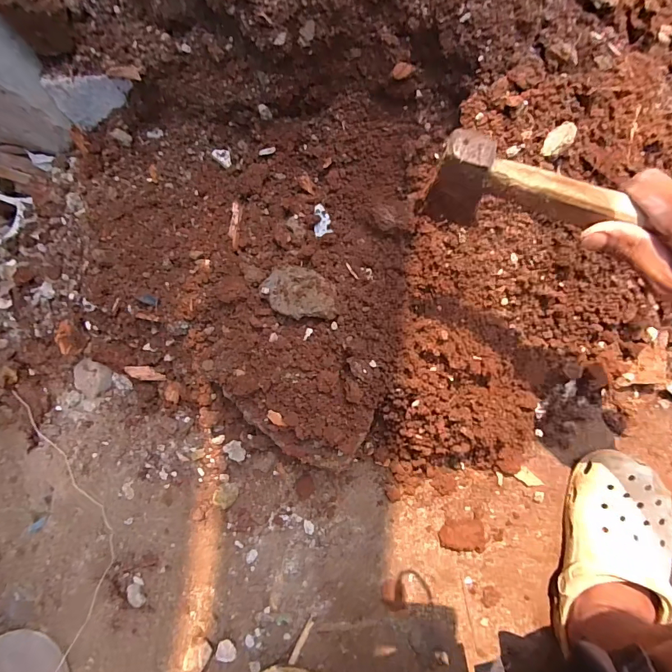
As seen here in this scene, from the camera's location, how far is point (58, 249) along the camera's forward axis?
0.581 metres

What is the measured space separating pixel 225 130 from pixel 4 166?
1.404ft

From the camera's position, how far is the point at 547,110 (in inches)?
15.21

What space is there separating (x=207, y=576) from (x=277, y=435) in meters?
0.286

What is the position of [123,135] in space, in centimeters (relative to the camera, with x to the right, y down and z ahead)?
(-29.9, -28.2, 55.5)

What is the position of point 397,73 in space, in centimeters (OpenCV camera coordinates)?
(6.8, -28.9, 43.4)

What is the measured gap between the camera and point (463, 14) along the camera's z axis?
1.266 ft

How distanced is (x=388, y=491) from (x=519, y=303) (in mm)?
291

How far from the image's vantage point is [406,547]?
0.519 metres

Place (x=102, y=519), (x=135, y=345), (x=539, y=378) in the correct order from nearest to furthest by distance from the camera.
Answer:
(x=539, y=378), (x=135, y=345), (x=102, y=519)

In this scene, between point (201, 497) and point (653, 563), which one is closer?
point (653, 563)

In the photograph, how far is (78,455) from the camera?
0.604m

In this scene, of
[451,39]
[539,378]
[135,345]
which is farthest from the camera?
[135,345]

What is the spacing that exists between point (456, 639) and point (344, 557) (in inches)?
6.85

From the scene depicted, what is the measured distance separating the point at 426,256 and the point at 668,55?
1.453 feet

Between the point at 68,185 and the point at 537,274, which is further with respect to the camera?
the point at 68,185

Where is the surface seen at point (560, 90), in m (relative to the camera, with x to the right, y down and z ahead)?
(0.218, -0.238, 0.382)

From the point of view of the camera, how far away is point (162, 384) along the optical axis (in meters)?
0.569

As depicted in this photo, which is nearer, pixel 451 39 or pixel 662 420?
pixel 451 39

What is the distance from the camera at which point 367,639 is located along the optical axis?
1.729 ft

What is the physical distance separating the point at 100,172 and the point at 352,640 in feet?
2.421

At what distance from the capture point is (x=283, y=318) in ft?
1.473

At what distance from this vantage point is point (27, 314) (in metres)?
0.625
